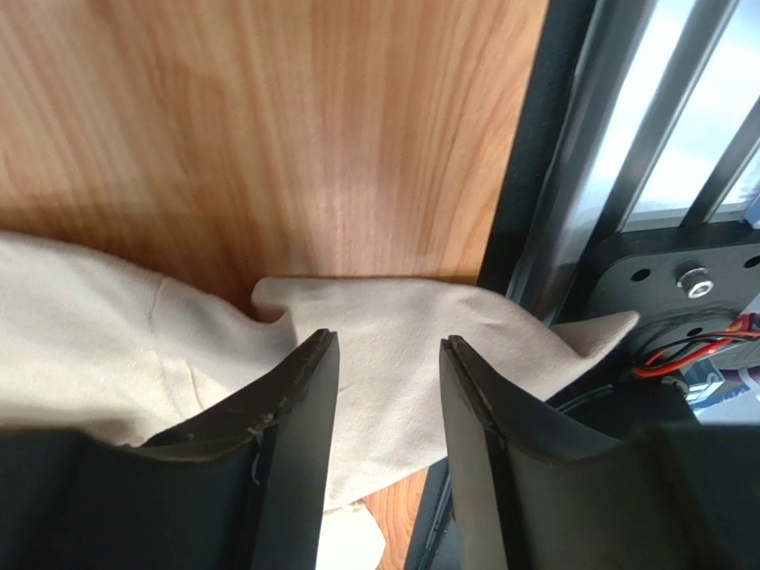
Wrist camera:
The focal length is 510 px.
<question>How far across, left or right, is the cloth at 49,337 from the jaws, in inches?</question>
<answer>I'd say 3.8 inches left.</answer>
